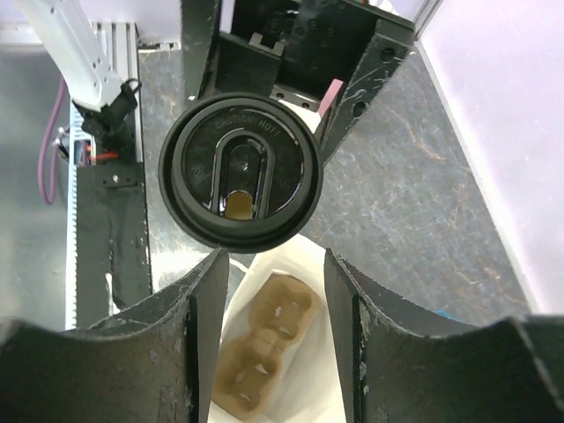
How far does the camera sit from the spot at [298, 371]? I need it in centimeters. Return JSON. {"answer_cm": 56.2}
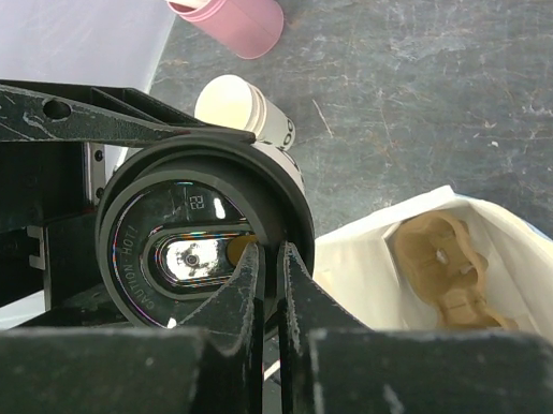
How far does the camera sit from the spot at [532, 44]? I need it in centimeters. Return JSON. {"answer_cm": 48.5}
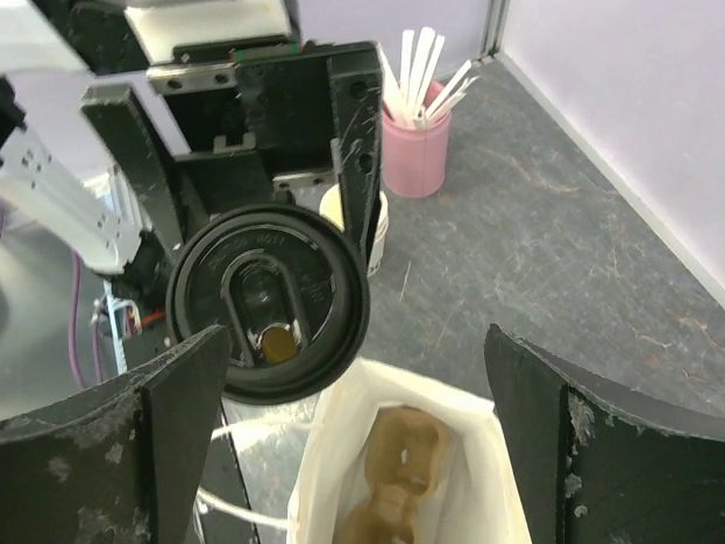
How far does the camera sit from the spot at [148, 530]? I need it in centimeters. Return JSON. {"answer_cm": 9.4}
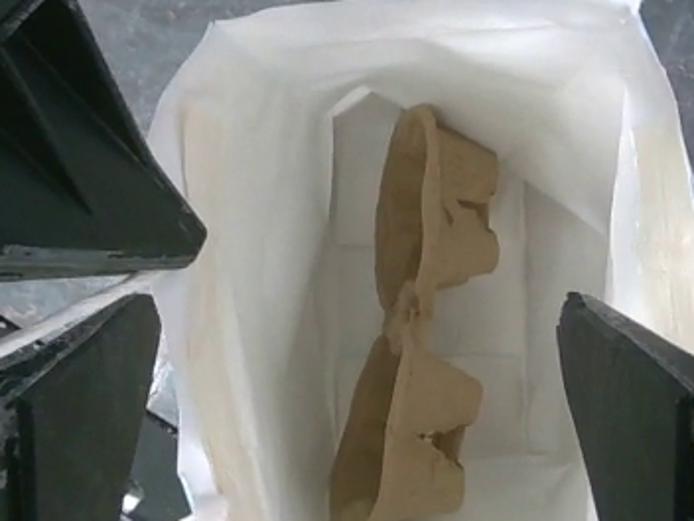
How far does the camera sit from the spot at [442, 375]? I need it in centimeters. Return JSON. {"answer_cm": 35.9}
